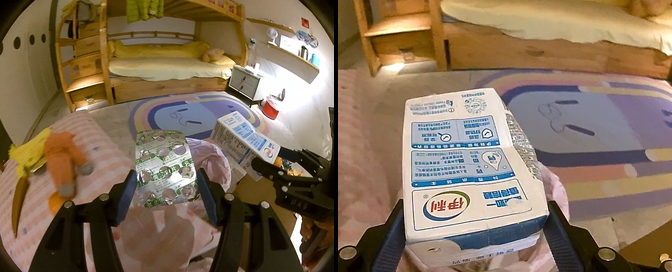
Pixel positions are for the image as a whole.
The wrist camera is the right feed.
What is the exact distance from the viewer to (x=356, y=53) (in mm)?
1627

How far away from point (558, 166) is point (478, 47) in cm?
78.4

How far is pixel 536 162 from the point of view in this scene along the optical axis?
12.9 centimetres

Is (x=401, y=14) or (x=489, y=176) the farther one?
(x=401, y=14)

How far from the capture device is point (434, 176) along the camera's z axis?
11.2cm

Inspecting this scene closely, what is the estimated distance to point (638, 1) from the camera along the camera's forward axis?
1.488m

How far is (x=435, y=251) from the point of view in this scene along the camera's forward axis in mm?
97

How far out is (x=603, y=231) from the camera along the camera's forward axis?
61.2 centimetres

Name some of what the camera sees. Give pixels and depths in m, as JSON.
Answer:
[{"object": "pink bag-lined bin", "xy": [536, 269], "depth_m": 0.278}]

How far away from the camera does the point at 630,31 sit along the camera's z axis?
1.194 metres

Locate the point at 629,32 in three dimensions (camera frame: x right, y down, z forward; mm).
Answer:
(744, -604, 1194)

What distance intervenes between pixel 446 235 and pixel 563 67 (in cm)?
136.2

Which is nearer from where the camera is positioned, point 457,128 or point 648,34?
point 457,128

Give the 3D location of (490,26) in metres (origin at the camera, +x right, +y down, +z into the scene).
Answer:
(-0.062, -0.562, 1.153)

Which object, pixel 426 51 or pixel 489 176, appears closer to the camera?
pixel 489 176

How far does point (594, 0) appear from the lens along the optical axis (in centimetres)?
184.4

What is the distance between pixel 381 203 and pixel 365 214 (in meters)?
0.064

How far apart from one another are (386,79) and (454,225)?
1376 millimetres
